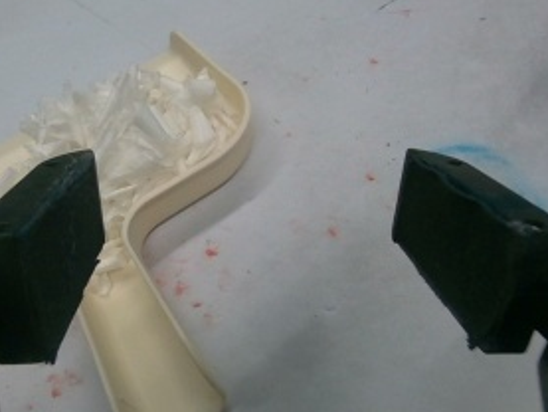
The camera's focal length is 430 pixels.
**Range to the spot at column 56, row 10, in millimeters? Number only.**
286

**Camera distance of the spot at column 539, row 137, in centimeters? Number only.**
17.9

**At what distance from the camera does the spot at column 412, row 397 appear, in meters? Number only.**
0.129

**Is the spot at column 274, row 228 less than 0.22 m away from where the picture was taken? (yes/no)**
Yes.

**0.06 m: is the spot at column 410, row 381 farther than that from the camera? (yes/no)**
Yes.

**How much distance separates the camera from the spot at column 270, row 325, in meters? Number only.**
0.145

